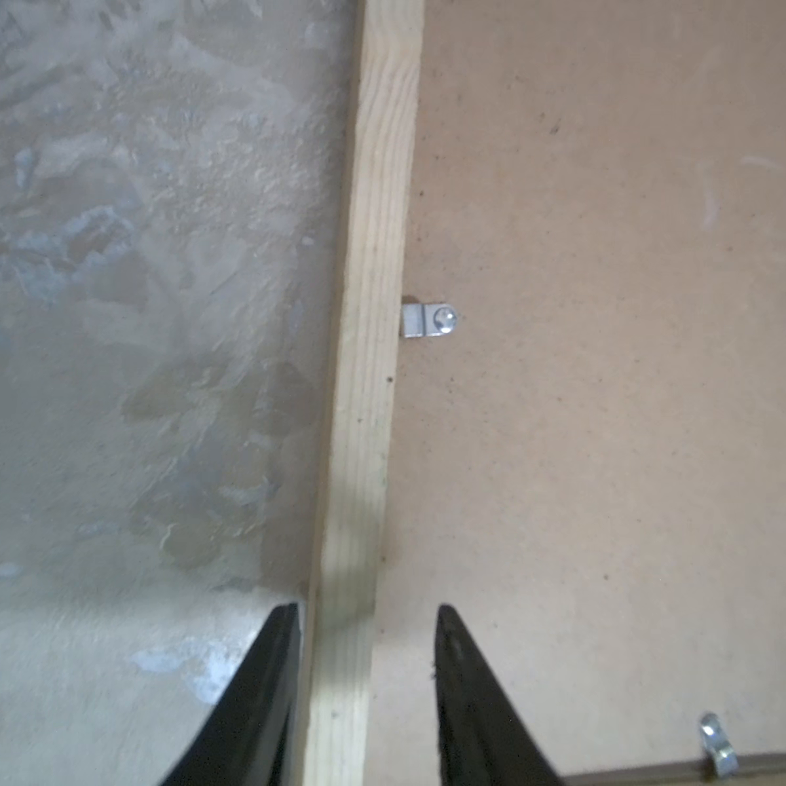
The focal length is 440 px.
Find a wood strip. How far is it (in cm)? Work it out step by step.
Location: (333, 702)
Endpoints: (329, 389), (392, 395)
Apparent size = sqrt((392 - 329)^2 + (395 - 389)^2) = 63 px
Actual size ≈ 1.5 cm
Distance from the camera = focal length * actual size / apparent size = 440 * 1.5 / 63 = 10.5 cm
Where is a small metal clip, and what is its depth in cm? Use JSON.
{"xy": [430, 320], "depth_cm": 12.2}
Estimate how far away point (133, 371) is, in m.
0.114
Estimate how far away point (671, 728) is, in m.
0.136
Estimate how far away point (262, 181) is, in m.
0.118
